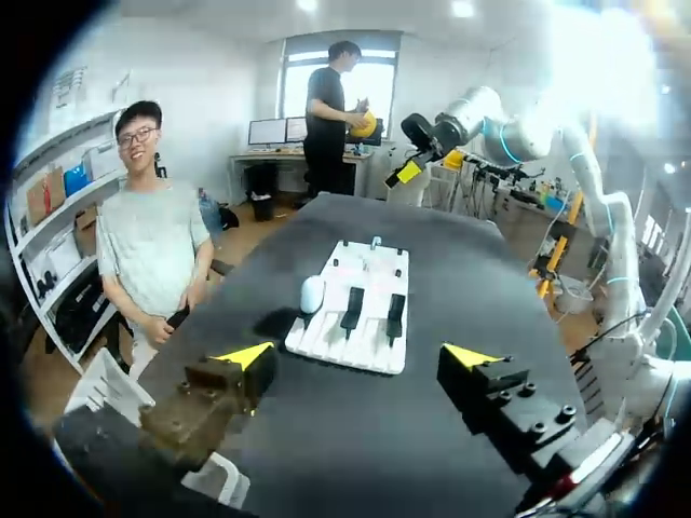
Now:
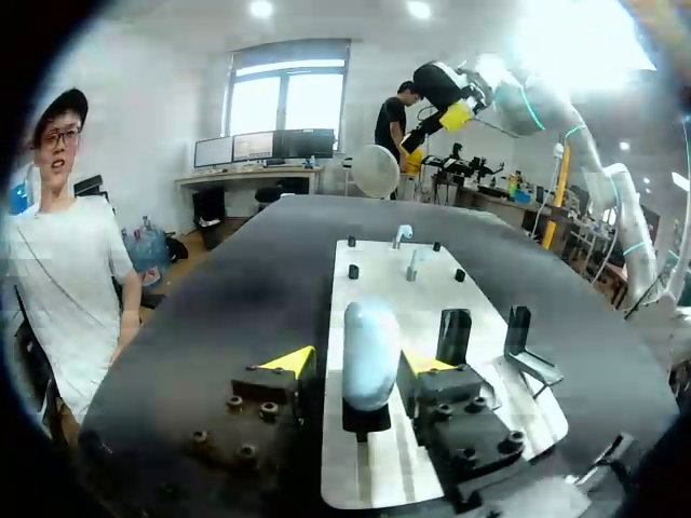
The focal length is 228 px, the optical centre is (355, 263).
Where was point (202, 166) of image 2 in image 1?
[256, 144]
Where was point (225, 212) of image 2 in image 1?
[276, 187]
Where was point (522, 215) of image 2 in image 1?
[549, 224]
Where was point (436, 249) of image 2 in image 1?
[399, 253]
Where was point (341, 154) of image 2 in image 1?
[389, 143]
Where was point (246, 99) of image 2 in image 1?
[299, 83]
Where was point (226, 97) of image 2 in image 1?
[279, 81]
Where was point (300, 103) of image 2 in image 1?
[352, 90]
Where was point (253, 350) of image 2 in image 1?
[278, 292]
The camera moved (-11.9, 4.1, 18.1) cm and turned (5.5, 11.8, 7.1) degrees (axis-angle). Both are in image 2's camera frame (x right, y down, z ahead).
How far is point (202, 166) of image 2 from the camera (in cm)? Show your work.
Same point in image 1: (256, 144)
Lens distortion: too large to triangulate
Depth by eye ≈ 206.3 cm
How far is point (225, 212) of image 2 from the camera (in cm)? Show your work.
Same point in image 1: (276, 187)
Lens distortion: too large to triangulate
Depth by eye ≈ 261.3 cm
